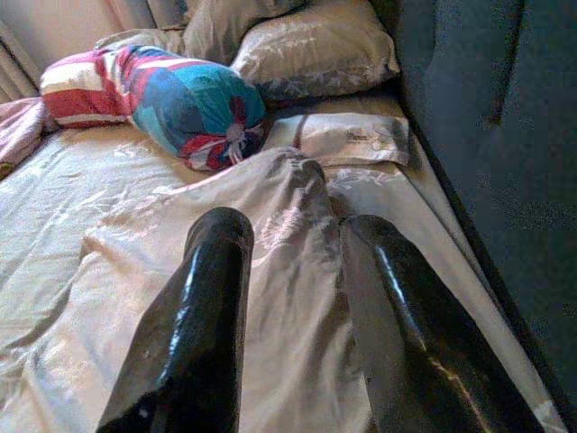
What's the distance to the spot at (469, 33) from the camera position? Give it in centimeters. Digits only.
41

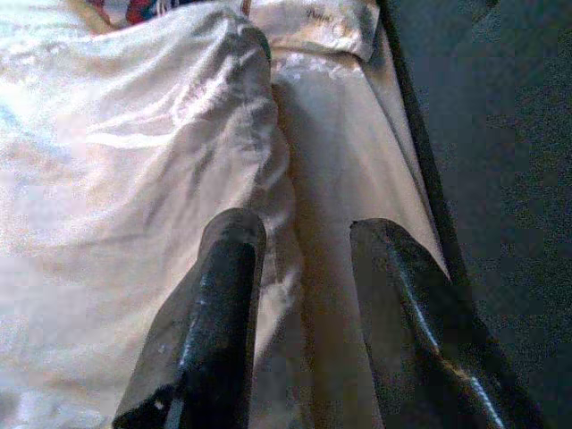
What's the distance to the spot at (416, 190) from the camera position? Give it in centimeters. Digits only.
41

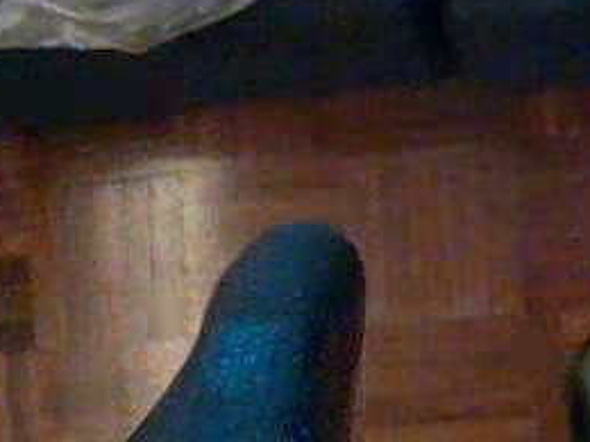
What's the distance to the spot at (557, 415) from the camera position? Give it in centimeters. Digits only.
63

